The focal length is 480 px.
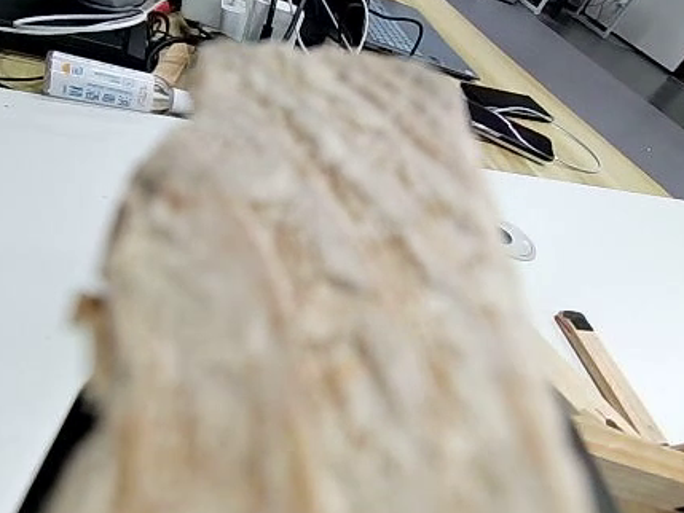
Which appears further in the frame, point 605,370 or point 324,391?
point 605,370

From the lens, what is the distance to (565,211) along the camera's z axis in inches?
23.52

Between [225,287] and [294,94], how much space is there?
39 millimetres

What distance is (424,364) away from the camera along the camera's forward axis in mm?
59

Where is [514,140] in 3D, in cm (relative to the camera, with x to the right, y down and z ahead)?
(24.2, -16.4, 68.7)

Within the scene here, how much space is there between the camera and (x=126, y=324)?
0.060 metres

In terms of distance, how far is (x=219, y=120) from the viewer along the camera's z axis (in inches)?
3.07

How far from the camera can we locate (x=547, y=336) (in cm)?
41.3

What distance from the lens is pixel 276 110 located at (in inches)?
3.15

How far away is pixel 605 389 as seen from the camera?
1.268 feet

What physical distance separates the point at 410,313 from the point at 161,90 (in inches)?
16.42

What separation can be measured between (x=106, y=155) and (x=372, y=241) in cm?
35.7

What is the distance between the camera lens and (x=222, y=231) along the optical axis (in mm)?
65

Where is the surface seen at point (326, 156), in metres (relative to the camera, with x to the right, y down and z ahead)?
(-0.003, -0.016, 0.075)

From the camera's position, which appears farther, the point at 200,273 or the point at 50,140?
the point at 50,140

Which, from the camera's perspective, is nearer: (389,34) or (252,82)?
(252,82)

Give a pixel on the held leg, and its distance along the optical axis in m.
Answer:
(324, 364), 0.056 m
